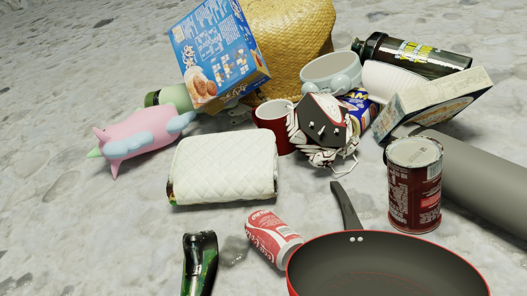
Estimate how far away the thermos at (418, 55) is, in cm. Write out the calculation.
Opposite edges: (353, 39), (469, 67)
Physical size across the line of sight ≈ 24.2 cm
Apparent size = √((469 - 353)² + (67 - 39)²) = 119 px
Focal length ≈ 430 px
Distance = focal length × physical size / apparent size = 430 × 24.2 / 119 = 87.4 cm
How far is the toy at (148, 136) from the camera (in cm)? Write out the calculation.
Opposite edges: (86, 157), (171, 103)
Physical size across the line of sight ≈ 21.5 cm
Apparent size = √((171 - 86)² + (157 - 103)²) = 101 px
Distance = focal length × physical size / apparent size = 430 × 21.5 / 101 = 91.5 cm
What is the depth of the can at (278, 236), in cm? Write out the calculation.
Opposite edges: (248, 217), (291, 254)
Physical size across the line of sight ≈ 8.1 cm
Apparent size = √((291 - 248)² + (254 - 217)²) = 57 px
Distance = focal length × physical size / apparent size = 430 × 8.1 / 57 = 61.1 cm
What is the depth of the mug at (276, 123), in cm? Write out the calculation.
Opposite edges: (280, 98), (279, 155)
Physical size across the line of sight ≈ 11.1 cm
Apparent size = √((280 - 279)² + (155 - 98)²) = 57 px
Distance = focal length × physical size / apparent size = 430 × 11.1 / 57 = 83.7 cm
